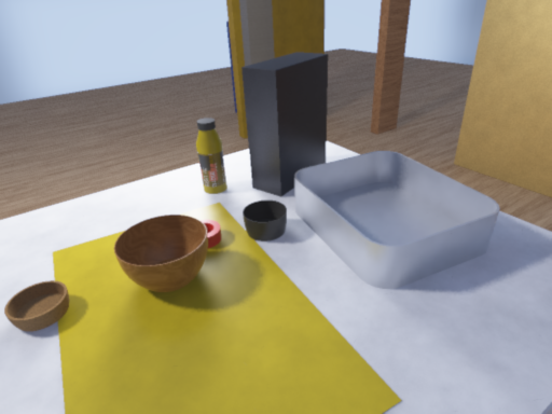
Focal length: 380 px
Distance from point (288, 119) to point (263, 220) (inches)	6.7
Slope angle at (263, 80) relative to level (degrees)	90
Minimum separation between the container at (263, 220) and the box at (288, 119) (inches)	2.9
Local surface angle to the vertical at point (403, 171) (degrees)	0
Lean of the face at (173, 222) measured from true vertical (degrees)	5
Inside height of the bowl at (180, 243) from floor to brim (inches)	2.3
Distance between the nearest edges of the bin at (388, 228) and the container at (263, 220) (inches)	1.2
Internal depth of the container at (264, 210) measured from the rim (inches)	1.3
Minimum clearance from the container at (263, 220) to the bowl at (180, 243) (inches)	2.7
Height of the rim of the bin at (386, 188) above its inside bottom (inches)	2.4
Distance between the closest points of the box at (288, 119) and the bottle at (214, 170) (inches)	1.8
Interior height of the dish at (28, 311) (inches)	0.7
